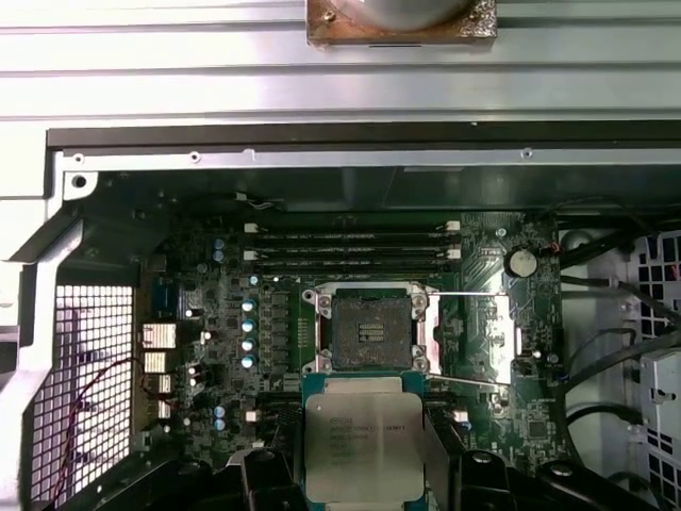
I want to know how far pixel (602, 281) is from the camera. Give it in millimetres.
about 328mm
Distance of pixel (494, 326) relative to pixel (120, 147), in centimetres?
about 26.7cm
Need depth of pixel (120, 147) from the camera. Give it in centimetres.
about 17.7cm
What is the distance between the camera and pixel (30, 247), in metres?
about 0.181m
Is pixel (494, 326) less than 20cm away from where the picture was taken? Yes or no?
no
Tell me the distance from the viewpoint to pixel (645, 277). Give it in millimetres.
about 313mm
